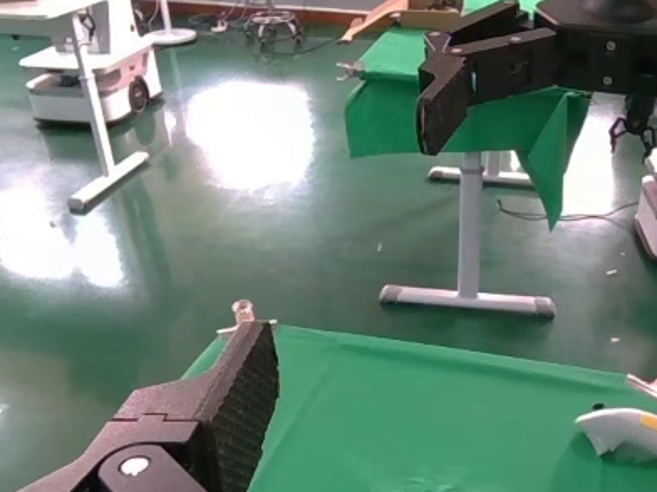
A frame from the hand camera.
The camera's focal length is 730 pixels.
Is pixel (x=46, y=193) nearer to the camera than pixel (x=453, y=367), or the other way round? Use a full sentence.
Looking at pixel (x=453, y=367) and pixel (x=46, y=193), what sits nearer the lens is pixel (x=453, y=367).

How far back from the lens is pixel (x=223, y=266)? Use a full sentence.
Measured from the camera, pixel (x=223, y=266) is 2.53 m away.

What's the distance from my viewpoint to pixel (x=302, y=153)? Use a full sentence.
The picture puts pixel (x=302, y=153) at a depth of 3.34 m.

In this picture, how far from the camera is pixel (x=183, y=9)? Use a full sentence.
Seen from the camera, pixel (x=183, y=9) lies at a depth of 5.78 m.

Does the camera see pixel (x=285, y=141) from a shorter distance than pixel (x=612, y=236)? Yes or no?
No.

